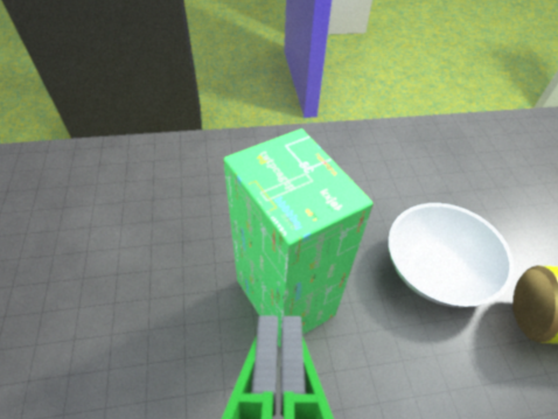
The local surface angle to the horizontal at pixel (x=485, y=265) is 43°.
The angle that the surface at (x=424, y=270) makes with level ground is 0°.
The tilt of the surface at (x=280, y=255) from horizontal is 90°.
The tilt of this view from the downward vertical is 41°.
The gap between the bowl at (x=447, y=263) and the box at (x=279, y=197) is 6 cm.
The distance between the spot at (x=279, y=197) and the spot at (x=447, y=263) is 23 cm.
